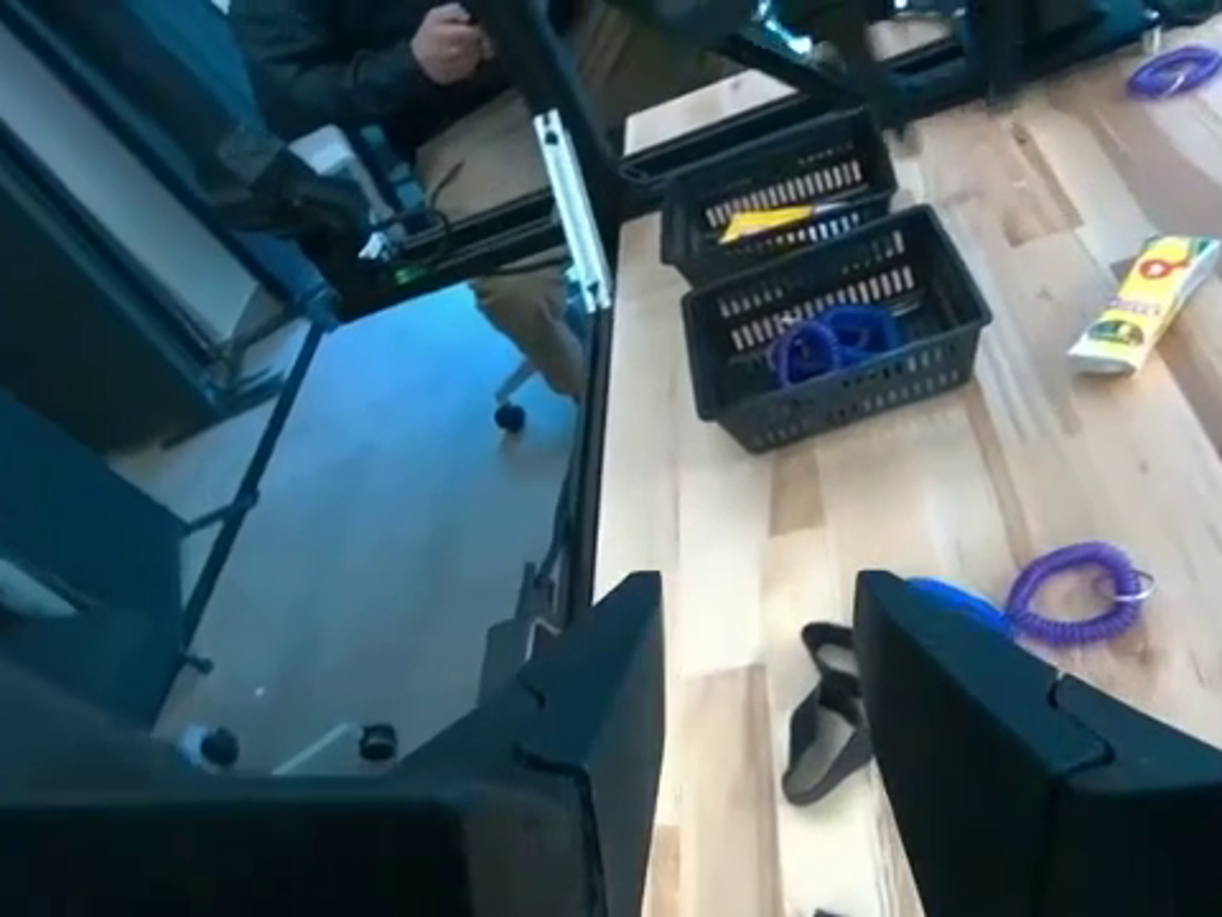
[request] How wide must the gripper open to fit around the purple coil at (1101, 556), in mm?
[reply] 57 mm
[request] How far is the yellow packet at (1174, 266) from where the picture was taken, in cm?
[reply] 42 cm
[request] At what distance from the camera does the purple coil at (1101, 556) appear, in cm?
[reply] 36 cm
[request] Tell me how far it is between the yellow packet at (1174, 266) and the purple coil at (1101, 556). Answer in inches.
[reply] 7 in
